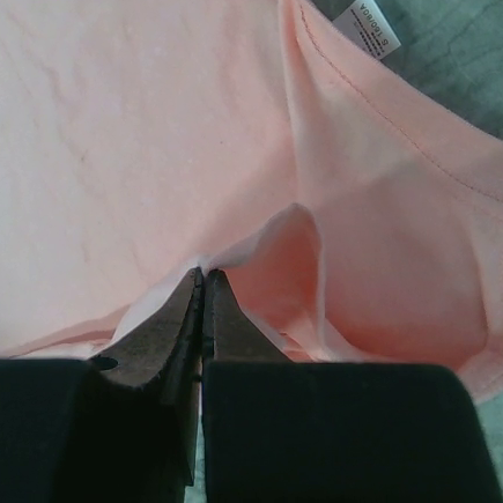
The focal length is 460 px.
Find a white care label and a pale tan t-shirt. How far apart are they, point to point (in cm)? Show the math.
White care label: pixel (361, 22), depth ≈ 18.1 cm
Pale tan t-shirt: pixel (119, 118), depth ≈ 27.4 cm
Gap in the image plane ≈ 11.9 cm
Depth gap = 27.4 − 18.1 = 9.3 cm
Distance = √(gap in the image plane² + depth gap²) = √(11.9² + 9.3²) = 15.1 cm
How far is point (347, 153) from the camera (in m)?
0.20
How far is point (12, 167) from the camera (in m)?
0.35
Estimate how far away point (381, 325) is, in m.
0.22
